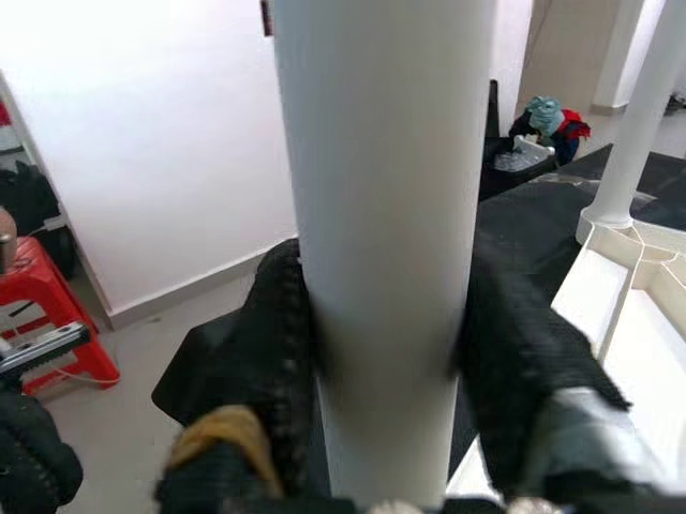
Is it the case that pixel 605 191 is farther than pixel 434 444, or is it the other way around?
pixel 605 191

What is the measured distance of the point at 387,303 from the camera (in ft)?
0.220

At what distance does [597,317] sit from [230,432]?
17.40 inches

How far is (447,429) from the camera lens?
92 millimetres

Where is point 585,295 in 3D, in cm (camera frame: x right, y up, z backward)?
(24.9, -4.7, -44.9)

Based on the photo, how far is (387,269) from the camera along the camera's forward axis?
0.210 feet

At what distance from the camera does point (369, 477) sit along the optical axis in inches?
3.65

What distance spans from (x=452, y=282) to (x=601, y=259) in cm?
51.3

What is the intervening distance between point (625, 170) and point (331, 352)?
0.502 metres

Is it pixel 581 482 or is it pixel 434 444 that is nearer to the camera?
pixel 581 482

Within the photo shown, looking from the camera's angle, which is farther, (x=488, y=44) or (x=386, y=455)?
(x=386, y=455)

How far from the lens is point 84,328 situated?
237mm

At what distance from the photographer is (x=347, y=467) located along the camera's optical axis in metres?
0.094

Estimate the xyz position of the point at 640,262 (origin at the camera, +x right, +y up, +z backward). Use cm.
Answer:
(33.1, -1.4, -48.7)

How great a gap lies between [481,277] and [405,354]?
0.064 ft

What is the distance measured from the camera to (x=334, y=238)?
64 millimetres

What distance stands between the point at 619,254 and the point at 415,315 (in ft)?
1.709

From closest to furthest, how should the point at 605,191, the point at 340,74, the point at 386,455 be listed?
the point at 340,74 → the point at 386,455 → the point at 605,191

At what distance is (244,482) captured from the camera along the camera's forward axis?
61mm

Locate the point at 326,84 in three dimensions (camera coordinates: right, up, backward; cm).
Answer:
(-0.2, 2.1, -5.5)

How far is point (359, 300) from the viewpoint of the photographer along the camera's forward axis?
67mm

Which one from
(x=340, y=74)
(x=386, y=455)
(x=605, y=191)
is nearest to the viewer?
(x=340, y=74)

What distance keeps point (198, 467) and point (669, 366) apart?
17.08 inches
